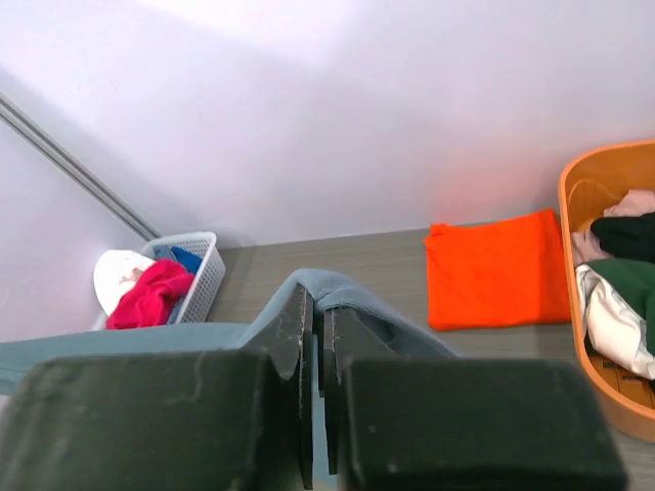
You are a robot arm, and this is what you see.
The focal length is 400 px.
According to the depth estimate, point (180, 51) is 61.0 centimeters from the camera.
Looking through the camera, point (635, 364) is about 45.6 centimeters away.
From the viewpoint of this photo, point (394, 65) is 56.0 centimeters away.
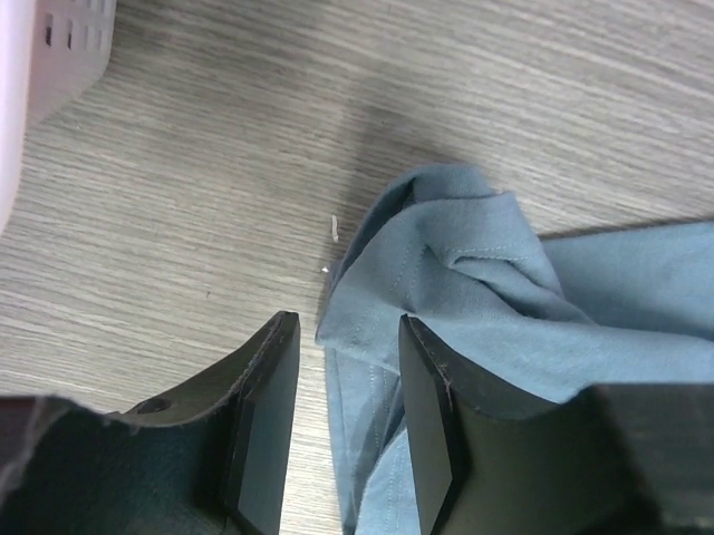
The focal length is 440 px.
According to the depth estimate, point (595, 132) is 16.6 centimeters from the camera.
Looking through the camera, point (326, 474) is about 21.8 centimeters away.
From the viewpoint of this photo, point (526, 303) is 17.1 centimeters away.
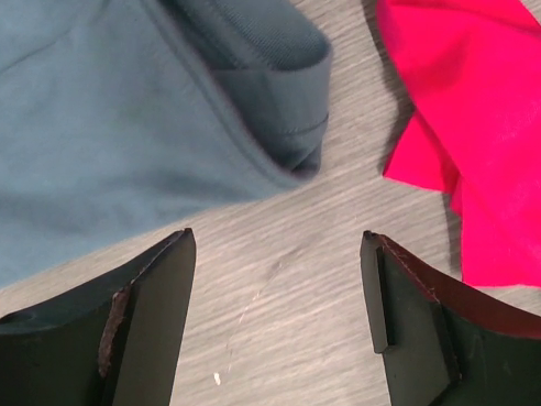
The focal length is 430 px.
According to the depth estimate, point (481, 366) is 6.3 centimeters from the camera.
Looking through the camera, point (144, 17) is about 15.6 centimeters away.
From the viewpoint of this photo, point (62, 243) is 20.2 centimeters away.
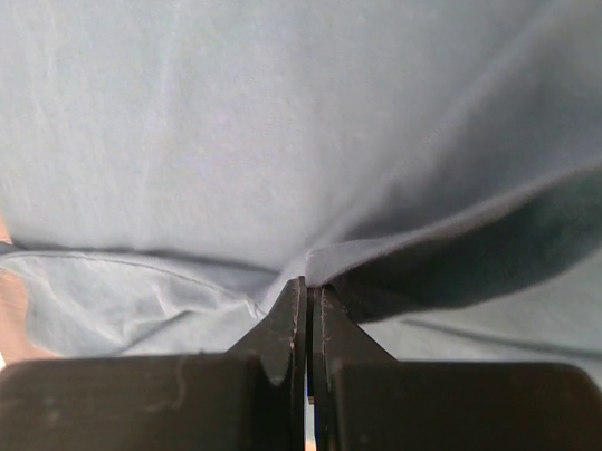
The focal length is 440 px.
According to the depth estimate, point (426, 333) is 17.6 centimeters from the camera.
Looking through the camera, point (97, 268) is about 33.9 centimeters away.
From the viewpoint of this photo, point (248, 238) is 23.4 centimeters away.
